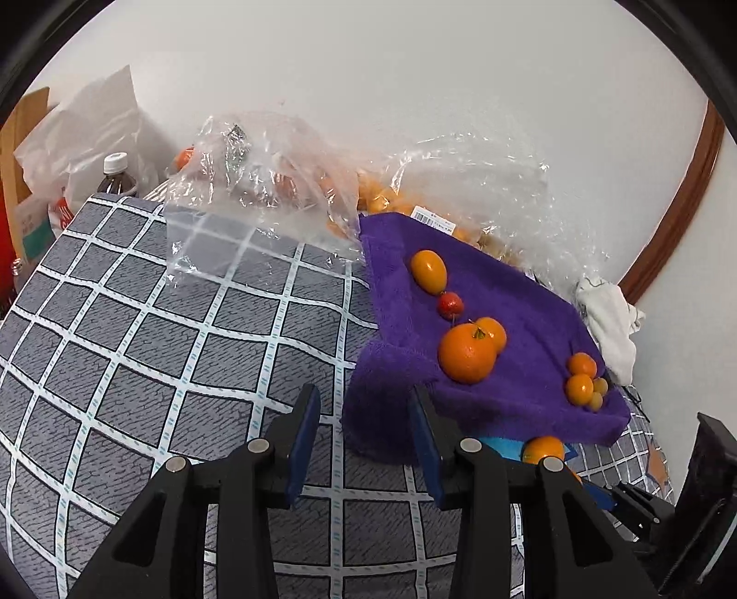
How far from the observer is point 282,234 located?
218 mm

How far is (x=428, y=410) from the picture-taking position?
0.316ft

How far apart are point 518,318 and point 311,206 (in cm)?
26.1

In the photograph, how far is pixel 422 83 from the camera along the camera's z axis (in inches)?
11.12

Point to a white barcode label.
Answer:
[433,219]

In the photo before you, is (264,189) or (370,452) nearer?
(370,452)

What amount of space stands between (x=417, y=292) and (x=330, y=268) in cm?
7.8

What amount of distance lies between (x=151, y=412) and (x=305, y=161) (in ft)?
0.809

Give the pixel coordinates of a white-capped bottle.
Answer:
[115, 175]

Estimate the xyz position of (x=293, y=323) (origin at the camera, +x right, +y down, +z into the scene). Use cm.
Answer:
(-4.3, 0.2, 16.9)

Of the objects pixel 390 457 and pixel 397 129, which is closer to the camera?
pixel 390 457

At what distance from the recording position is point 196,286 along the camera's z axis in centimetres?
15.8

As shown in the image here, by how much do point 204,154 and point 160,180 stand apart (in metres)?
0.268

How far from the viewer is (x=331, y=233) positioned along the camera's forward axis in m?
0.234

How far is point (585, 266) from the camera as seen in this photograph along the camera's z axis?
408 mm

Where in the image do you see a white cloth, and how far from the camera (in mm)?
(607, 322), 351 mm

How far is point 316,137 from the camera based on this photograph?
0.889 feet

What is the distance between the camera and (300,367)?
0.496ft

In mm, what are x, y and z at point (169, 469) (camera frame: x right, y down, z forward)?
(-56, 43, 59)

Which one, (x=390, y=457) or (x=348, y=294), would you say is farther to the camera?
(x=348, y=294)
